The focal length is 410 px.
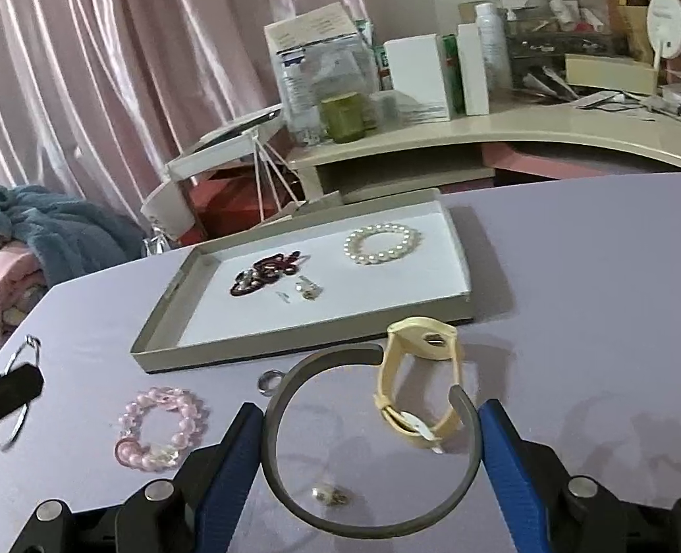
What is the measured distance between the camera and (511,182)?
2.557ft

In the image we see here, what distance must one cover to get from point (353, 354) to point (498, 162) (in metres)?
0.716

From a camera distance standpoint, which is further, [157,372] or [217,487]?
[157,372]

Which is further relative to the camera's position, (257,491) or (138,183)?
(138,183)

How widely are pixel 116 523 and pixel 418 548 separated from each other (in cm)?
15.8

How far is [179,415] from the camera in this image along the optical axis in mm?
291

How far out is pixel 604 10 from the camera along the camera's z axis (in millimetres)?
765

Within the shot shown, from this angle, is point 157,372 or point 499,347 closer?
point 499,347

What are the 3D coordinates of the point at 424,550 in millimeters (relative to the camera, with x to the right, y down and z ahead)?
(39, 134, 163)

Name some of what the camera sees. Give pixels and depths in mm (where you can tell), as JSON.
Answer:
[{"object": "grey open cuff", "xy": [373, 526]}, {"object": "yellow watch strap", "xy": [419, 385], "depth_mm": 252}]

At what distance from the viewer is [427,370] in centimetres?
26.1

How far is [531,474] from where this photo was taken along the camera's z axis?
7.6 cm

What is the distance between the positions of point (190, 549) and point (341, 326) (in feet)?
0.759

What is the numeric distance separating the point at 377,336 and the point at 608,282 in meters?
0.191

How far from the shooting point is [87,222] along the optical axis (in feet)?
3.737

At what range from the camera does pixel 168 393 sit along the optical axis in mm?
308

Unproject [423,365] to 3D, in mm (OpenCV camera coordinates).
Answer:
(56, 60, 266)

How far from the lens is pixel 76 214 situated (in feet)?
3.686
